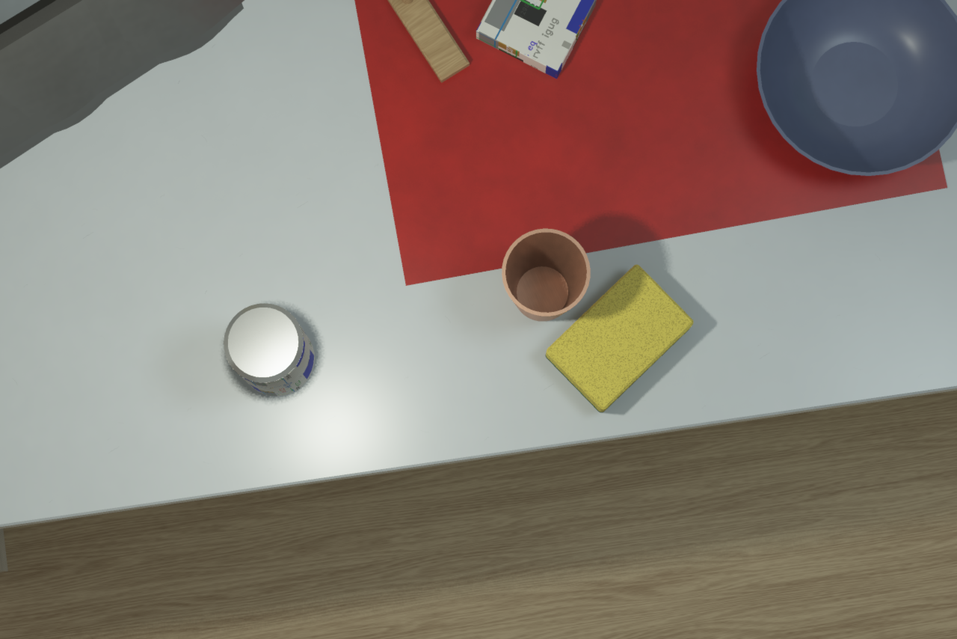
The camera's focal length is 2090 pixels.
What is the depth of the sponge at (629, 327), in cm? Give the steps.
Actual size ≈ 11.3 cm
Edges: (572, 383), (665, 293)
Size in the image = sqrt((665 - 572)^2 + (383 - 293)^2) = 129 px
Distance = focal length * actual size / size in the image = 2090 * 11.3 / 129 = 183.1 cm
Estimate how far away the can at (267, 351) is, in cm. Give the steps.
Actual size ≈ 6.4 cm
Edges: (242, 377), (297, 322)
Size in the image = sqrt((297 - 242)^2 + (377 - 322)^2) = 78 px
Distance = focal length * actual size / size in the image = 2090 * 6.4 / 78 = 171.5 cm
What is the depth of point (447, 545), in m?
2.429
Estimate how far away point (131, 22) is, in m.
1.492
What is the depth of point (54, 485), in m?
1.828
